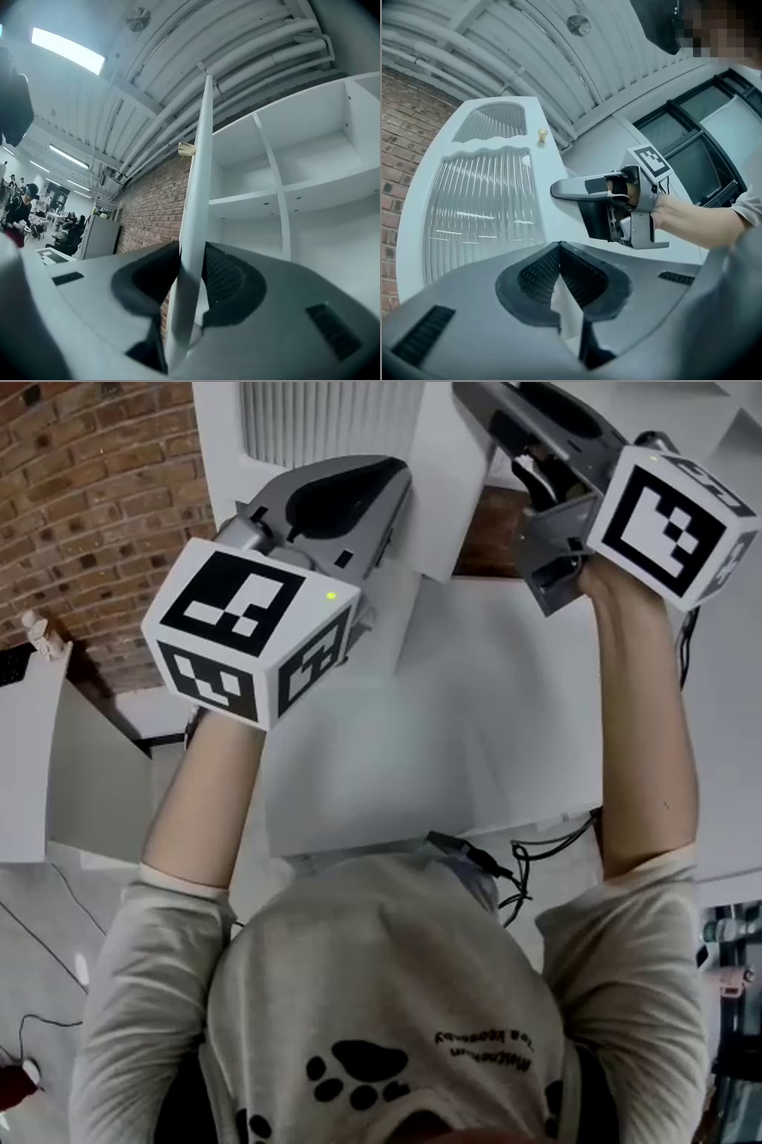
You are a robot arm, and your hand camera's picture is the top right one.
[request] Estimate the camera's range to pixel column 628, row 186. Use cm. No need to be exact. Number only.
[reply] 15
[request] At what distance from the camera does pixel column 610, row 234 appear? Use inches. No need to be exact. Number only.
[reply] 7
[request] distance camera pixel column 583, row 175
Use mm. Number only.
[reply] 1439
